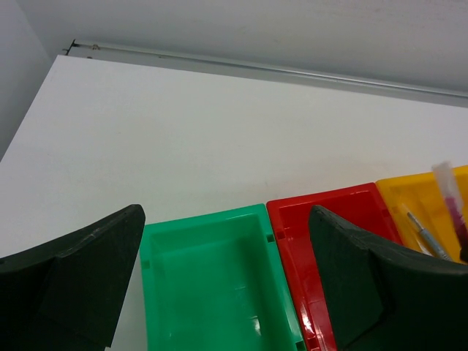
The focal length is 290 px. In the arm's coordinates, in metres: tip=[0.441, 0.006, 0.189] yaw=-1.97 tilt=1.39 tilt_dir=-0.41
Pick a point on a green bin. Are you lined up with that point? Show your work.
Green bin: pixel (212, 292)
Where the gripper would land if lowered vertically: (217, 276)
Error right in the image ≈ -0.005 m
Error up in the image ≈ -0.017 m
Image right, in the arm's axes = (cos(yaw), sin(yaw)) = (cos(-1.97), sin(-1.97)) = (-0.389, -0.921)
Image up, in the arm's axes = (-sin(yaw), cos(yaw)) = (0.921, -0.389)
Move = error right * image right + error up * image up = -0.005 * (-0.389, -0.921) + (-0.017) * (0.921, -0.389) = (-0.014, 0.011) m
Goal = tip + move = (0.441, 0.006) + (-0.014, 0.011) = (0.427, 0.017) m
Length of the move = sqrt((-0.014)^2 + 0.011^2) = 0.018 m
Lined up (within 0.02 m)? 0.018 < 0.02, so yes
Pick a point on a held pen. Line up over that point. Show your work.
Held pen: pixel (450, 201)
Where the gripper would land if lowered vertically: (217, 276)
Error right in the image ≈ 0.198 m
Error up in the image ≈ 0.045 m
Image right, in the arm's axes = (cos(yaw), sin(yaw)) = (cos(-1.97), sin(-1.97)) = (-0.389, -0.921)
Image up, in the arm's axes = (-sin(yaw), cos(yaw)) = (0.921, -0.389)
Move = error right * image right + error up * image up = 0.198 * (-0.389, -0.921) + 0.045 * (0.921, -0.389) = (-0.036, -0.200) m
Goal = tip + move = (0.441, 0.006) + (-0.036, -0.200) = (0.405, -0.194) m
Length of the move = sqrt((-0.036)^2 + (-0.200)^2) = 0.203 m
Already lined up (within 0.02 m)? 0.203 >= 0.02, so no
